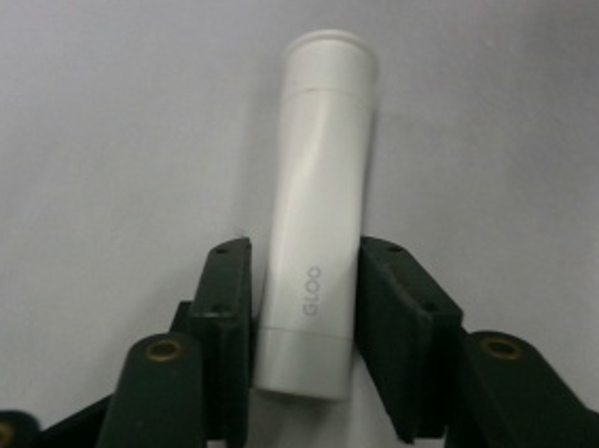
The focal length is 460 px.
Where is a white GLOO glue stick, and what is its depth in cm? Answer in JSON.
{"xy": [305, 332], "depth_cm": 8.0}
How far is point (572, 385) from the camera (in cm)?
11.0
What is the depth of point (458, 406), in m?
0.07
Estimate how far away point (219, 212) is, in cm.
12.5
